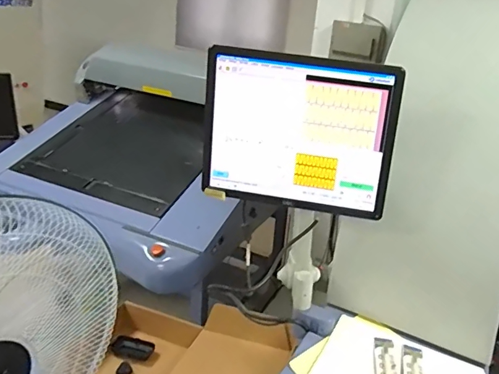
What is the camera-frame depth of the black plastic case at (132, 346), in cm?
119.5
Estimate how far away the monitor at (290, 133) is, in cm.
85.7
